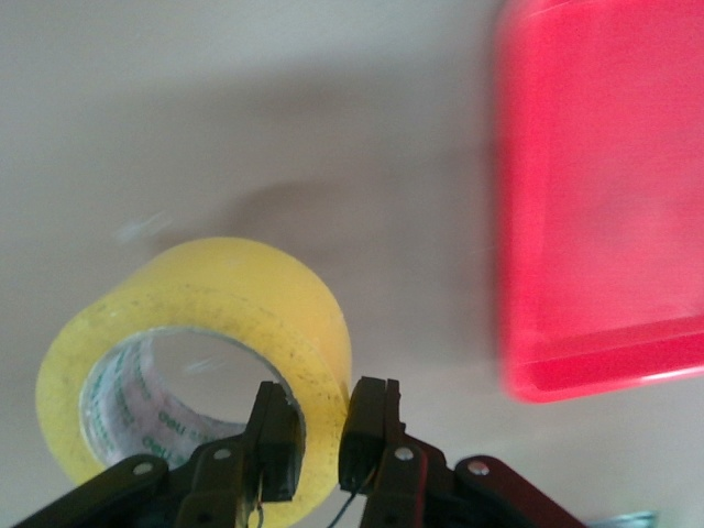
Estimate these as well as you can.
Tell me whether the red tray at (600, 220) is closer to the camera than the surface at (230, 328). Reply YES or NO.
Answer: NO
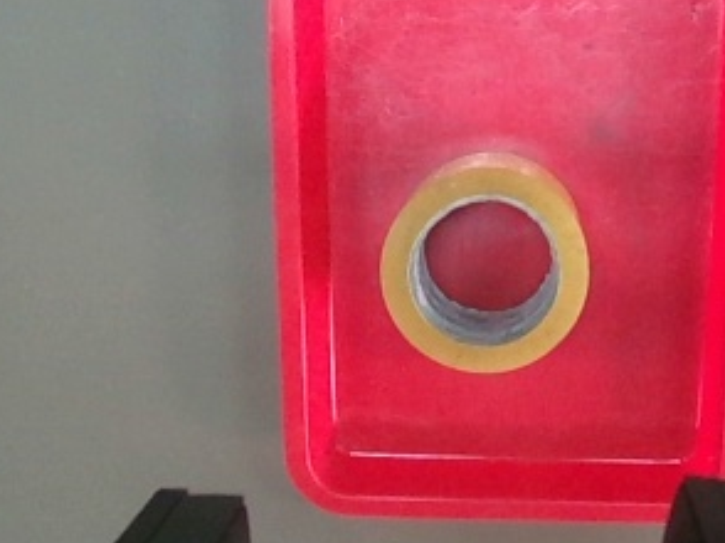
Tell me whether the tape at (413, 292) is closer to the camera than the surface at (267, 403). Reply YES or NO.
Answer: YES
